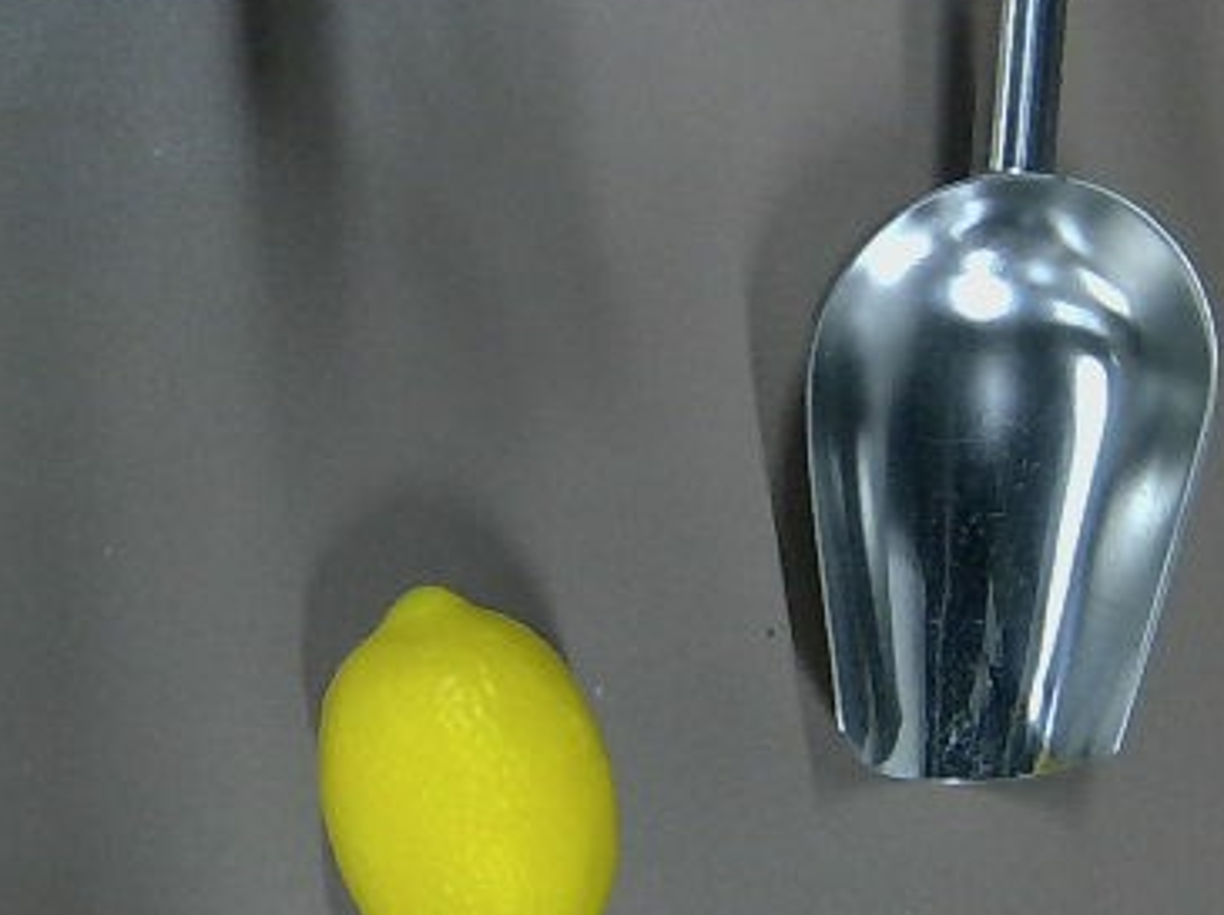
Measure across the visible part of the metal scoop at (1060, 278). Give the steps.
Actual span ≈ 8.2 cm
Edge pixels: (840, 278), (1195, 278)
Span in pixels = 1195 - 840 = 355 px
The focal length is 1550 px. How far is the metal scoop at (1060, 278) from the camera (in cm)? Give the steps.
Depth = focal length · actual span / span in pixels = 1550 · 8.2 / 355 = 35.8 cm
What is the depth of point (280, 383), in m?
0.39
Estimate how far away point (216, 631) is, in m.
0.38
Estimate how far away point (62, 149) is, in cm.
39.2
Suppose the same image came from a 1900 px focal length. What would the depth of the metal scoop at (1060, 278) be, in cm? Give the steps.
Depth = focal length · actual span / span in pixels = 1900 · 8.2 / 355 = 43.9 cm
